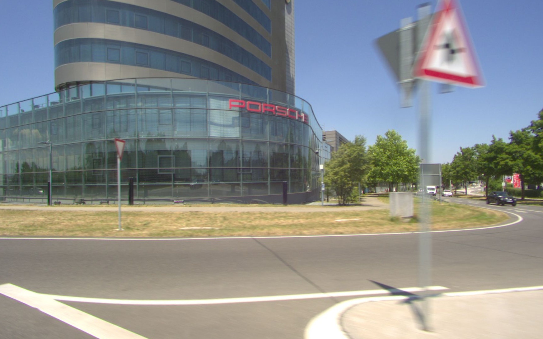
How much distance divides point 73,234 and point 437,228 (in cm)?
1278

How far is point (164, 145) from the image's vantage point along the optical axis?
76.6 feet

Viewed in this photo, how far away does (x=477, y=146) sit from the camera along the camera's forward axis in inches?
2569

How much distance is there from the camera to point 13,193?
102 feet

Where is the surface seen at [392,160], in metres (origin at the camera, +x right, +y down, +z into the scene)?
(26.97, -1.93, 68.98)

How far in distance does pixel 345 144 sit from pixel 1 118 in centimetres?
3473

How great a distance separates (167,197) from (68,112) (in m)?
11.5

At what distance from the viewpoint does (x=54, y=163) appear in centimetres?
2636

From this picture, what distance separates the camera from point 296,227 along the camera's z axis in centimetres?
1105

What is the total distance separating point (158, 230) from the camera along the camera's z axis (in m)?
9.60

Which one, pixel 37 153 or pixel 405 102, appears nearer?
pixel 405 102

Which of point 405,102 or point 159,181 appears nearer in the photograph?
point 405,102

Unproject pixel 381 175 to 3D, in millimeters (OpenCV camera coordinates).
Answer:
(23949, 1216, 67281)

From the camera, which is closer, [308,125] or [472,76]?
[472,76]

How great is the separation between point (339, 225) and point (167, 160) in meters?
16.0

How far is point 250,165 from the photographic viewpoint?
82.7ft

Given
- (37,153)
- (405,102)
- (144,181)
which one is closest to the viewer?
(405,102)

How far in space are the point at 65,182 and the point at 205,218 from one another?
19338 millimetres

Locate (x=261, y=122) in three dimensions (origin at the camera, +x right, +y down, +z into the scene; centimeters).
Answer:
(-86, -380, 2570)

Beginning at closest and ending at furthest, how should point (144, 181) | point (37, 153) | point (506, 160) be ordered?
point (144, 181) < point (37, 153) < point (506, 160)

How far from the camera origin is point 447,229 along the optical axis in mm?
12209

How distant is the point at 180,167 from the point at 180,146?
1.87 m

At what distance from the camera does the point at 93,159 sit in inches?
977
